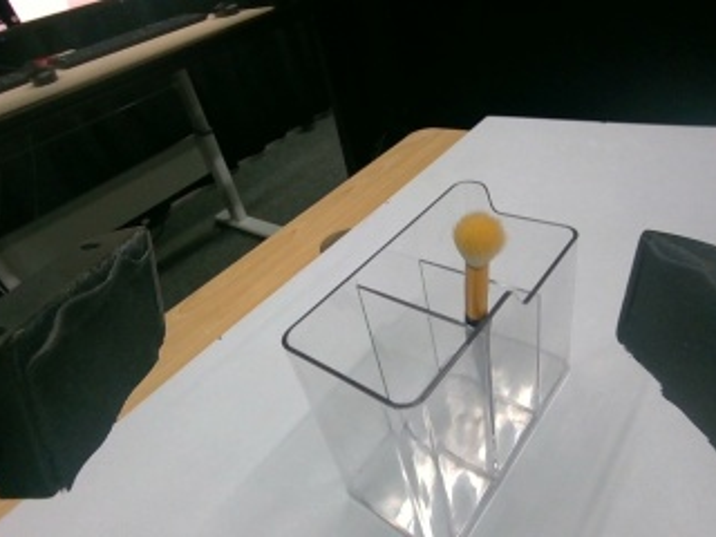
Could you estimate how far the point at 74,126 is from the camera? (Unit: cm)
about 147.6 cm
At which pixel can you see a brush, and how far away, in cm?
477,269, 13.7 cm
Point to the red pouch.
I'd need a view that shows the red pouch, and this one doesn't.
